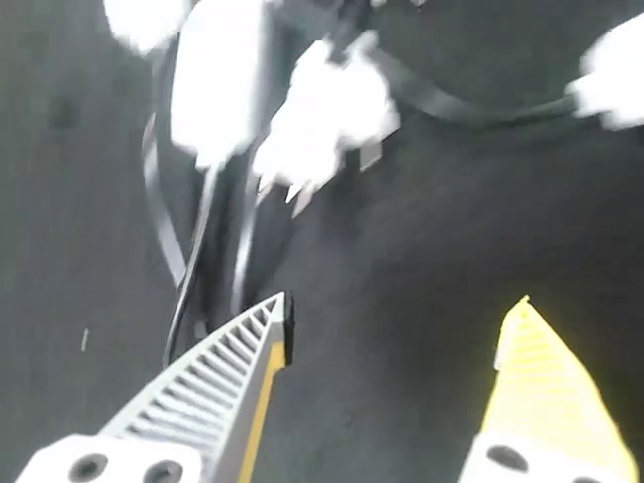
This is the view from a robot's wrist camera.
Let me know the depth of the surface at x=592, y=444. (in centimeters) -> 7.5 cm
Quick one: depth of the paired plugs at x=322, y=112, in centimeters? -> 17.3 cm
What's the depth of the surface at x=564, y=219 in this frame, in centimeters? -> 15.2 cm
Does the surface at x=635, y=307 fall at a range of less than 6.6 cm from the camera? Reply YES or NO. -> NO
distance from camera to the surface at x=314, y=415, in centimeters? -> 16.4 cm
